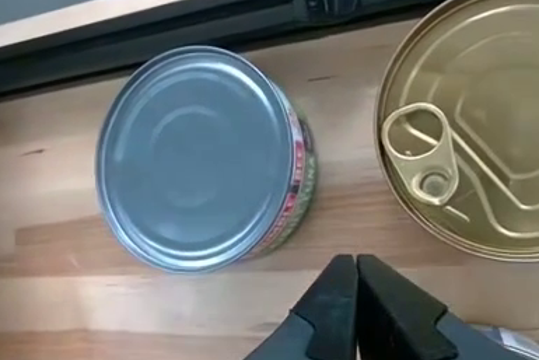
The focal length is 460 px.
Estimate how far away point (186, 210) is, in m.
0.17
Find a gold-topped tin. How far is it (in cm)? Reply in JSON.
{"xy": [529, 125], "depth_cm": 13.9}
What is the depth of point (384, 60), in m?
0.18
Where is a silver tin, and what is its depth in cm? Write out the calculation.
Position in the image: (206, 165)
Endpoints: (166, 53), (235, 261)
Size in the image = sqrt((235 - 166)^2 + (261 - 53)^2) = 219 px
Actual size ≈ 8.5 cm
Distance = focal length * actual size / size in the image = 460 * 8.5 / 219 = 17.9 cm
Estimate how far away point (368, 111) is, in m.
0.19
